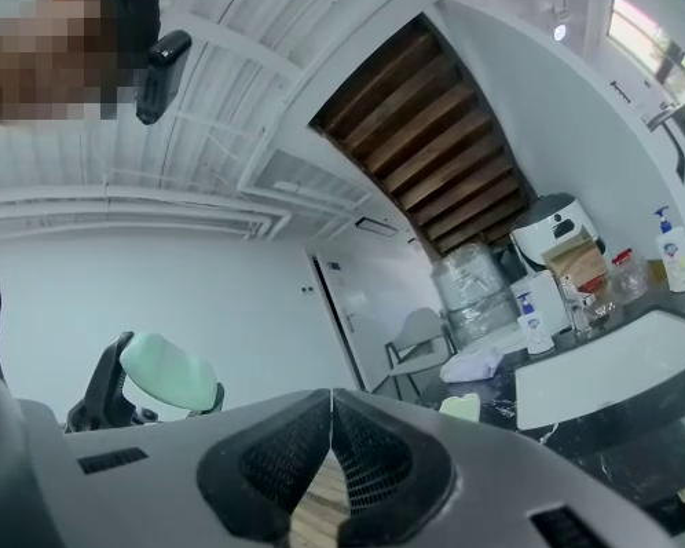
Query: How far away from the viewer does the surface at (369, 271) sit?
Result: 365 cm
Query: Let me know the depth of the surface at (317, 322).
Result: 242 cm
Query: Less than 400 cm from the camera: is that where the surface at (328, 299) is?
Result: Yes
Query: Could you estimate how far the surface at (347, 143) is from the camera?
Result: 173 cm
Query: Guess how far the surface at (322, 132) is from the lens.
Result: 160 cm
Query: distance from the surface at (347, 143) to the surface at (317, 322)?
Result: 192 cm
